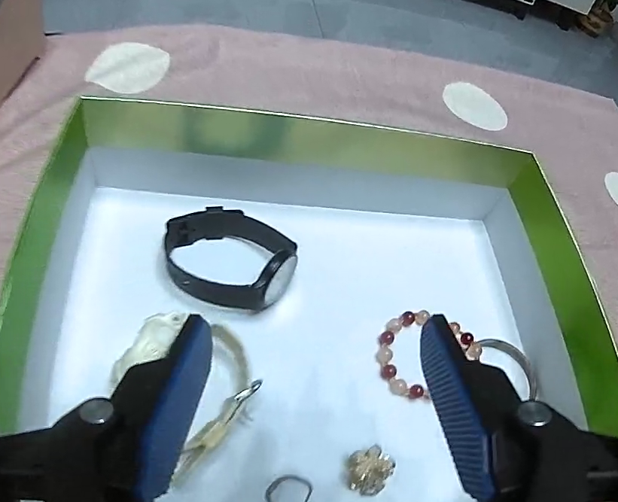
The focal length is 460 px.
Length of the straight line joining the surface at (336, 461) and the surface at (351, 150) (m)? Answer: Approximately 0.168 meters.
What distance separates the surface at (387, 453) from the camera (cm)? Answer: Estimated at 21.8 centimeters.
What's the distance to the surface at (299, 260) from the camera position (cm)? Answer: I'd estimate 27.2 centimeters.
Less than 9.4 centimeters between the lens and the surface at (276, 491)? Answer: No
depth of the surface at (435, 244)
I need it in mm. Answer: It's about 302 millimeters away.
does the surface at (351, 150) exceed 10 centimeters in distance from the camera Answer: Yes
